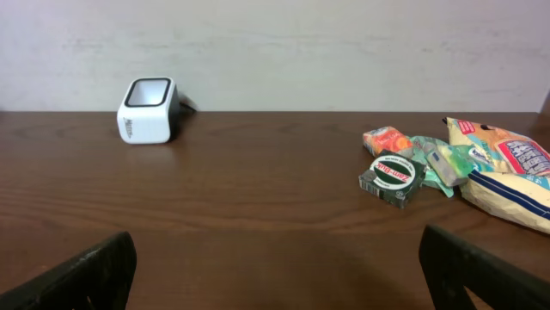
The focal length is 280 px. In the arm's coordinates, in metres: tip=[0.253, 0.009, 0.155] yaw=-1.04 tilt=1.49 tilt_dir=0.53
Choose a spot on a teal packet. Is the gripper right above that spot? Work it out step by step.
Teal packet: at (424, 143)
Spot straight below the gripper: below the image
Offset right in the image ≈ 0.229 m
Offset up in the image ≈ 0.315 m
Image right, in the arm's axes = (cos(yaw), sin(yaw)) = (cos(-1.04), sin(-1.04)) = (0.506, -0.862)
Image up, in the arm's axes = (-sin(yaw), cos(yaw)) = (0.862, 0.506)
Move = offset right × image right + offset up × image up = 0.229 × (0.506, -0.862) + 0.315 × (0.862, 0.506) = (0.387, -0.038) m
New position = tip + move = (0.253, 0.009) + (0.387, -0.038) = (0.640, -0.029) m
Distance to move = √(0.387² + (-0.038)²) = 0.389 m
Lined up (within 0.02 m)? 0.389 ≥ 0.02, so no
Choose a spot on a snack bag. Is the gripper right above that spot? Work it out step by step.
Snack bag: at (384, 138)
Spot straight below the gripper: below the image
Offset right in the image ≈ 0.172 m
Offset up in the image ≈ 0.330 m
Image right, in the arm's axes = (cos(yaw), sin(yaw)) = (cos(-1.04), sin(-1.04)) = (0.506, -0.862)
Image up, in the arm's axes = (-sin(yaw), cos(yaw)) = (0.862, 0.506)
Move = offset right × image right + offset up × image up = 0.172 × (0.506, -0.862) + 0.330 × (0.862, 0.506) = (0.371, 0.019) m
New position = tip + move = (0.253, 0.009) + (0.371, 0.019) = (0.624, 0.028) m
Distance to move = √(0.371² + 0.019²) = 0.371 m
Lined up (within 0.02 m)? 0.371 ≥ 0.02, so no
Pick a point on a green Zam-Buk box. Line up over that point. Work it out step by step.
Green Zam-Buk box: at (392, 179)
Spot straight below the gripper: below the image
Offset right in the image ≈ 0.150 m
Offset up in the image ≈ 0.231 m
Image right, in the arm's axes = (cos(yaw), sin(yaw)) = (cos(-1.04), sin(-1.04)) = (0.506, -0.862)
Image up, in the arm's axes = (-sin(yaw), cos(yaw)) = (0.862, 0.506)
Move = offset right × image right + offset up × image up = 0.150 × (0.506, -0.862) + 0.231 × (0.862, 0.506) = (0.275, -0.012) m
New position = tip + move = (0.253, 0.009) + (0.275, -0.012) = (0.528, -0.003) m
Distance to move = √(0.275² + (-0.012)²) = 0.275 m
Already lined up (within 0.02 m)? 0.275 ≥ 0.02, so no
